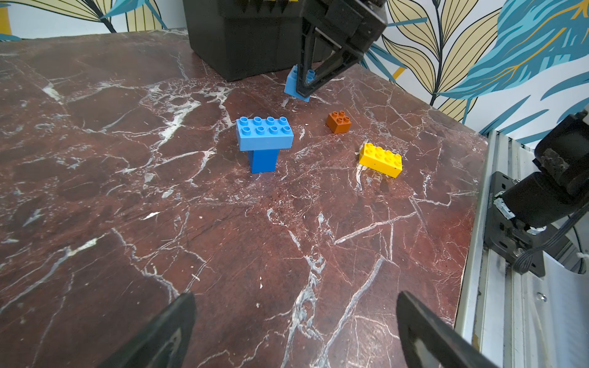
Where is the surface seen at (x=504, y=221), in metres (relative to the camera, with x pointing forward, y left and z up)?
(0.314, -0.321, -0.057)

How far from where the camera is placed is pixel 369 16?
0.156 metres

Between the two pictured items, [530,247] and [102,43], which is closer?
[530,247]

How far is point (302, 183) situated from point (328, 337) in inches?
6.48

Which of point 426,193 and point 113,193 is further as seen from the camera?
point 426,193

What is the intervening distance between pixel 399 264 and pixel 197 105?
0.361 m

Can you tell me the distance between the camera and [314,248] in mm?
231

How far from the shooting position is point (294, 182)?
0.284 m

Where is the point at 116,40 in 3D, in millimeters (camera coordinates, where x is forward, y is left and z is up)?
(397, 343, 255)

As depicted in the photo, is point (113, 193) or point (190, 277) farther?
point (113, 193)

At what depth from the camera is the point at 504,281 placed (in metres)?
0.262

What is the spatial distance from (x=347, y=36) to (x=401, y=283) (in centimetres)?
23.9

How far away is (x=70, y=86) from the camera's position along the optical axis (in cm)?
29.8

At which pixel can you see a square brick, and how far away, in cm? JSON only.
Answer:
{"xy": [263, 159], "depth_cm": 26.6}

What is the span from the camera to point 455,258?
0.266m

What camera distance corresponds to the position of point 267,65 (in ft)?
1.433

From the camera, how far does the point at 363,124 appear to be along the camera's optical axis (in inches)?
16.39

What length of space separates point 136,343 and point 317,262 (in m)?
0.177
